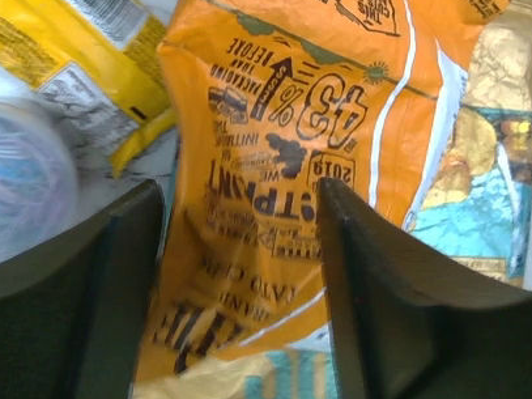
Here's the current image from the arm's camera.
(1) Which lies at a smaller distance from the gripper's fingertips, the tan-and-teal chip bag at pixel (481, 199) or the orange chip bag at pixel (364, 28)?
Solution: The orange chip bag
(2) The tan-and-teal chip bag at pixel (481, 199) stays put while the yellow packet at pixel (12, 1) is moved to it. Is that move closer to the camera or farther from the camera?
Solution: Farther
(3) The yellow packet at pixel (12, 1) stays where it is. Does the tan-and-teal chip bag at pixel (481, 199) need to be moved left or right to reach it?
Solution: Left
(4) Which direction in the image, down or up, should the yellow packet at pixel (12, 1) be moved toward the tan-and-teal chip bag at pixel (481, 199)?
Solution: Down
